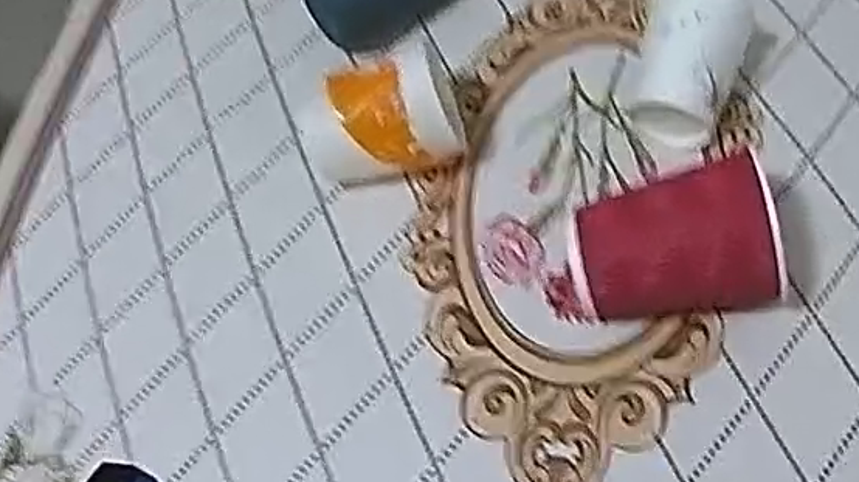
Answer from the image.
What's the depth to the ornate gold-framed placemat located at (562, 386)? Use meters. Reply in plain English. That's 0.518 m.
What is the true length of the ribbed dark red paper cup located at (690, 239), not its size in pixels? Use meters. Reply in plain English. Probably 0.110 m.
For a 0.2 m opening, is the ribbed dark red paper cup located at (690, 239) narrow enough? yes
